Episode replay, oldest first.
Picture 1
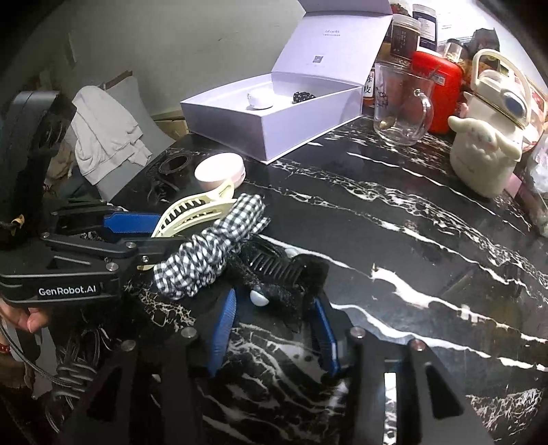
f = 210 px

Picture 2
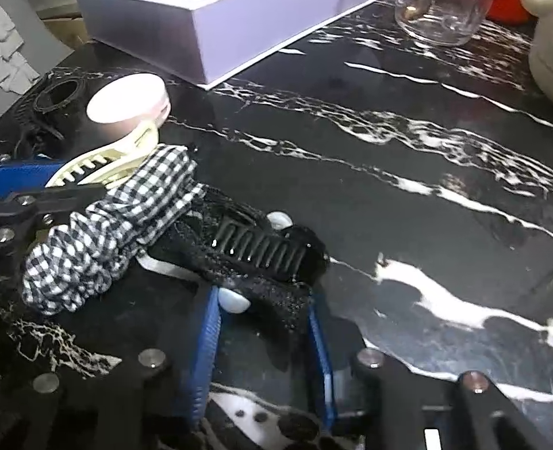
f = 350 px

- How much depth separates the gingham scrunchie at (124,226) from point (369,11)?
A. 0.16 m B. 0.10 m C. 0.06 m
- A
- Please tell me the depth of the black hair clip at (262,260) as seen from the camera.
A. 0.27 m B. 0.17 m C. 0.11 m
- C
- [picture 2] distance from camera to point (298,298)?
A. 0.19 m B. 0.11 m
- B
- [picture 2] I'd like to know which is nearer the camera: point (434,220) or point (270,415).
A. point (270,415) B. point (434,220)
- A
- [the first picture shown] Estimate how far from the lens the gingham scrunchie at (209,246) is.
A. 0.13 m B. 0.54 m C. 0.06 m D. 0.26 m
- A
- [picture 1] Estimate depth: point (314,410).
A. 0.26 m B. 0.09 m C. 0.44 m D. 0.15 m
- B
